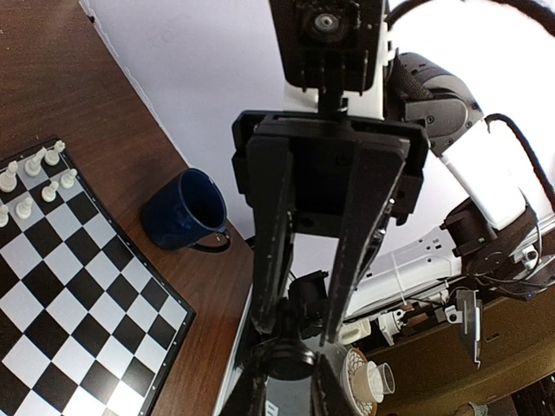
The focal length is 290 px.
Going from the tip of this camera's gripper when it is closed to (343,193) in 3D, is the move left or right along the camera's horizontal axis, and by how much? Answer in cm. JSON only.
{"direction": "right", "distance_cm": 2.9}

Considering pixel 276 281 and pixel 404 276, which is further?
pixel 404 276

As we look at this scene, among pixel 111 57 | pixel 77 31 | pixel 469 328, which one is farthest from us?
pixel 469 328

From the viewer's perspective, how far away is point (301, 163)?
135 millimetres

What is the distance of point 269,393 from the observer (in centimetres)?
40.8

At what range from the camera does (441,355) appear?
2.258 metres

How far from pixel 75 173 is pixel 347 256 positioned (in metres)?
0.284

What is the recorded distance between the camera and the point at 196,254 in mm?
430

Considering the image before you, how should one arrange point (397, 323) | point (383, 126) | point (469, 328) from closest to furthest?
point (383, 126) → point (469, 328) → point (397, 323)

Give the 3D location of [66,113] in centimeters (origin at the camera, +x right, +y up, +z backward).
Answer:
(-28.9, 13.6, -29.5)

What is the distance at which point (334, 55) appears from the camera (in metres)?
0.093

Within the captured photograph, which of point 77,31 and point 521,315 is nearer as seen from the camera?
point 77,31

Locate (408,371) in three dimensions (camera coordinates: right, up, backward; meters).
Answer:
(1.167, -1.464, -2.324)

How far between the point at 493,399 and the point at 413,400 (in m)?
0.875

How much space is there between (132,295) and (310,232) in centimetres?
22.2

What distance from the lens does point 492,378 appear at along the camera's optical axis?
1.758 m

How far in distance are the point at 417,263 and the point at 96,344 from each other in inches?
15.49

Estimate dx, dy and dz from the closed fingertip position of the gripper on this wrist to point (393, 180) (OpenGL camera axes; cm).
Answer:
(4.2, 6.7, -1.6)

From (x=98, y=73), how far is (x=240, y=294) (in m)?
0.450

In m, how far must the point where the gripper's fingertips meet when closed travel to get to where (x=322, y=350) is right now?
0.604

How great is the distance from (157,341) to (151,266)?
9.0 centimetres

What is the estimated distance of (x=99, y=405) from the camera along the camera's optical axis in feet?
0.596

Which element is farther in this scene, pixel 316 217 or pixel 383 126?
pixel 316 217

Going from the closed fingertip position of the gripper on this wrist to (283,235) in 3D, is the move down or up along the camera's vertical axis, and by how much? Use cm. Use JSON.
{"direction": "up", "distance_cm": 4.6}

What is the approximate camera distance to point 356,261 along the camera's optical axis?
10.1 cm

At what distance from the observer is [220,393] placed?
33.2cm

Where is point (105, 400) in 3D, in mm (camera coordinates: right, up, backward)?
(-159, -163, -189)
